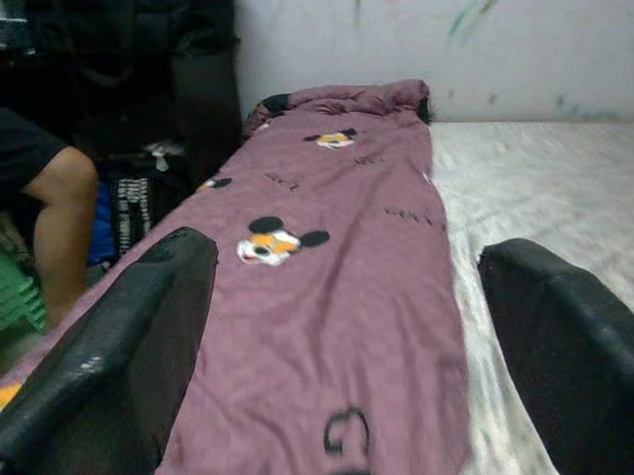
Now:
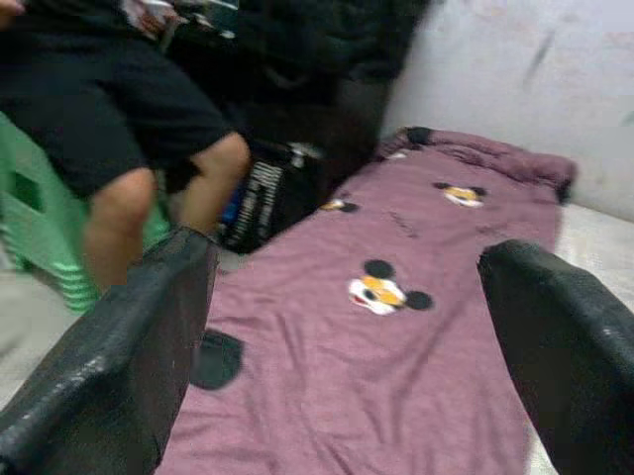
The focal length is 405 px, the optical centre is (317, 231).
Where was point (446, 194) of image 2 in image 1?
[317, 143]
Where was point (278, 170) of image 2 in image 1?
[144, 181]
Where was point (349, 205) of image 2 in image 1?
[221, 181]
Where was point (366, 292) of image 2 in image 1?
[256, 249]
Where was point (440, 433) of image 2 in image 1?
[366, 347]
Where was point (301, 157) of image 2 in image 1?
[162, 158]
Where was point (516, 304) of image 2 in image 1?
on the gripper
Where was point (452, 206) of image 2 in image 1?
[326, 151]
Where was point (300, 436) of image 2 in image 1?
[210, 415]
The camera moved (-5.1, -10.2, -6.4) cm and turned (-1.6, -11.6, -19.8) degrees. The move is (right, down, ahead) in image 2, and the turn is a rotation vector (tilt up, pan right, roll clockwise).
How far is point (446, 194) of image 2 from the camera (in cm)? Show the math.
In image 1: (317, 143)
Lens distortion: small
Corrected for the turn = (317, 143) rotated by (1.6, 11.6, 19.8) degrees = (432, 148)
Parallax in y = 148 - 194 = -46 px
Pixels from centre = 148 - 231 = -83 px
Depth = (focal length * move down - pixels from centre * move ahead) / parallax = (405 * (-10.2) - (-83) * (-6.4)) / (-46) = (-4131 - 531.2) / (-46) = -4662.2 / (-46) = 101.4 cm
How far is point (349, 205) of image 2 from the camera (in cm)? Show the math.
In image 1: (221, 181)
Lens distortion: small
Corrected for the turn = (221, 181) rotated by (1.6, 11.6, 19.8) degrees = (327, 156)
Parallax in y = 156 - 205 = -49 px
Pixels from centre = 156 - 231 = -75 px
Depth = (focal length * move down - pixels from centre * move ahead) / parallax = (405 * (-10.2) - (-75) * (-6.4)) / (-49) = (-4131 - 480) / (-49) = -4611 / (-49) = 94.1 cm
